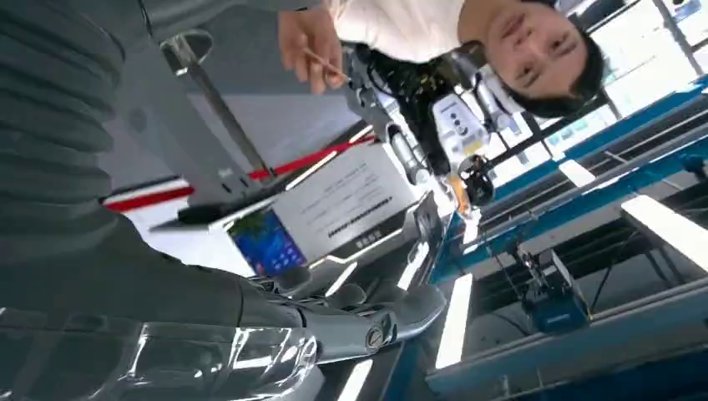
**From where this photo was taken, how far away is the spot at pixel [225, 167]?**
142.4 centimetres.

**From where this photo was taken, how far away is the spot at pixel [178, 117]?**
136.2 centimetres.

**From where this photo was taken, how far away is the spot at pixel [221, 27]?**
208.0 centimetres.

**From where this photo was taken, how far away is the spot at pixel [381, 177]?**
771.2 centimetres.

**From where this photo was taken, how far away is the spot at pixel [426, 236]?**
527.0 centimetres.

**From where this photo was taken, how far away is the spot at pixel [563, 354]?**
220.1 centimetres.

